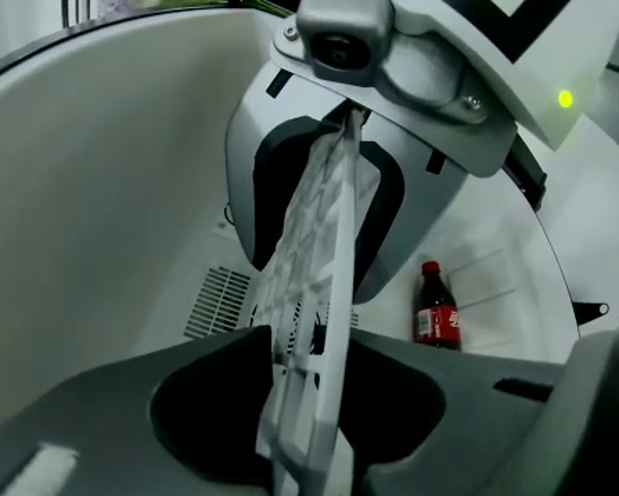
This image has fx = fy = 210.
**Question:** between the vent grille at (218, 298) and the cola bottle at (436, 306) which is further from camera
**Answer:** the cola bottle

**Question:** Estimate how far from the lens the surface at (409, 209) is. A rough figure will do.
**Answer:** 4 inches

**Question:** In this photo, does the surface at (309, 119) lie less than 8 inches from the point the shot was taken from? Write 1 for yes and 0 for no.
**Answer:** 1

